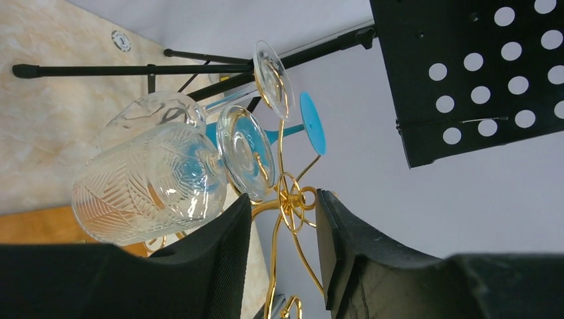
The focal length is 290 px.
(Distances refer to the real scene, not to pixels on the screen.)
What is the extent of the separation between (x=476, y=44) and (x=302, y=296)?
837 millimetres

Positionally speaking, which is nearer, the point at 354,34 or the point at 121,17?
the point at 354,34

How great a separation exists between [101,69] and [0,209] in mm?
203

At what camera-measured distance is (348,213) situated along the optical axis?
0.358 feet

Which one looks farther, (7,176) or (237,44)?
(237,44)

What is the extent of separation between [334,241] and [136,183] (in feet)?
0.406

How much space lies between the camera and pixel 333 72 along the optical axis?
0.862 m

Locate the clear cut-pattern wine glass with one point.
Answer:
(149,183)

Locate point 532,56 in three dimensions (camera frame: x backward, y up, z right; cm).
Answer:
(-35.1, 12.8, 30.3)

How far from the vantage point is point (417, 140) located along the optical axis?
380 mm

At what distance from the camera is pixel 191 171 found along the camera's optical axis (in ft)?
0.545

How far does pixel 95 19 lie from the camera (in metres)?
0.504

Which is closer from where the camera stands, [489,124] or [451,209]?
[489,124]

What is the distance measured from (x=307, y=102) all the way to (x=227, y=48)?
0.541m

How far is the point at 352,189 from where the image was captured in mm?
859

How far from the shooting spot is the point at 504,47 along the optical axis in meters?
0.355

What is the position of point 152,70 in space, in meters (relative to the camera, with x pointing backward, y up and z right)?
(-0.407, 0.128, -0.191)

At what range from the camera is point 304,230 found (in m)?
0.914
